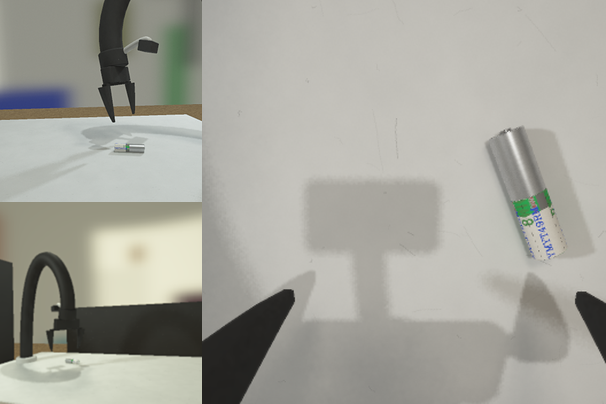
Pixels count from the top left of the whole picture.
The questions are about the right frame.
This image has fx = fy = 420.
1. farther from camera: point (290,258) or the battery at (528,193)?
The farther one is point (290,258).
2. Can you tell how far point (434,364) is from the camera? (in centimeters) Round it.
23 centimeters from the camera.
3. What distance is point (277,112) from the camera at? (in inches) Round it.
Maybe 9 inches.
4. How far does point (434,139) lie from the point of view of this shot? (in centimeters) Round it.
Approximately 21 centimeters.
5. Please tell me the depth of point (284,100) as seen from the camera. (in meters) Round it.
I'd say 0.22 meters.
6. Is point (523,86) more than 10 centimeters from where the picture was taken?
Yes.
